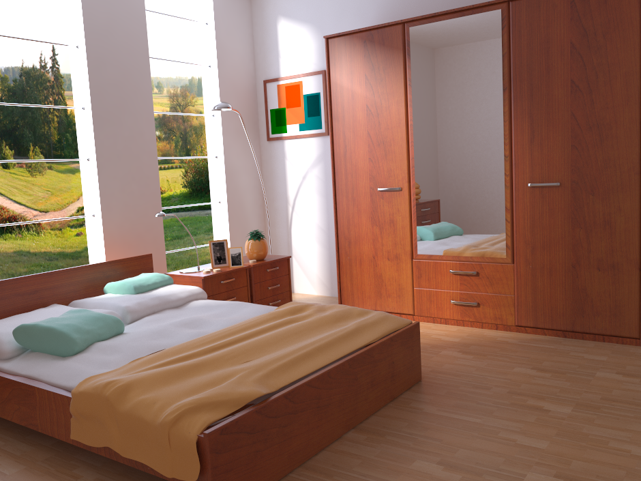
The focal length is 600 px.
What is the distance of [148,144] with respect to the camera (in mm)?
4339

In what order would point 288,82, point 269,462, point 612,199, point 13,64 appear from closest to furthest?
1. point 269,462
2. point 612,199
3. point 288,82
4. point 13,64

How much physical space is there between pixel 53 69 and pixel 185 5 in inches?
63.5

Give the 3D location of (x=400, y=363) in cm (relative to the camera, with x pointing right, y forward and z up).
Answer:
(37, 281, -57)

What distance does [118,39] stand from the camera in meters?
4.11

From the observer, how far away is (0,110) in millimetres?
5498

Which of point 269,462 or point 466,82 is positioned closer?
point 269,462

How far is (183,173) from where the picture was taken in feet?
22.0

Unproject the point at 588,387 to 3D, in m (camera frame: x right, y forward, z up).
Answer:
(1.23, 2.78, -0.68)

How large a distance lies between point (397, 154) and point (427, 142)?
0.23 meters

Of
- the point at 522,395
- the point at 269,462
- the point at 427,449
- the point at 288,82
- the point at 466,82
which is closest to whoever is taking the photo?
the point at 269,462

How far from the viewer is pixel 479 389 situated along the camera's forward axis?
2827 mm

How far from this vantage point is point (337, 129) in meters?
4.29

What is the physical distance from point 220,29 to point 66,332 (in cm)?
309

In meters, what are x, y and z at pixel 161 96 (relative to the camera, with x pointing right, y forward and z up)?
(-1.71, 6.50, 1.55)

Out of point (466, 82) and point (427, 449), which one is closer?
point (427, 449)

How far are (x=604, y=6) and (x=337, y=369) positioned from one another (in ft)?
7.96

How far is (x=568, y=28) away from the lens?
10.9 ft

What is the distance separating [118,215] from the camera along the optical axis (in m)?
4.14

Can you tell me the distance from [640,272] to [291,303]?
1.91 meters

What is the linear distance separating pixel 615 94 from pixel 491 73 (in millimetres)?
705

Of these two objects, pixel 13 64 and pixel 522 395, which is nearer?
pixel 522 395

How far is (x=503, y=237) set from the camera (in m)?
3.69
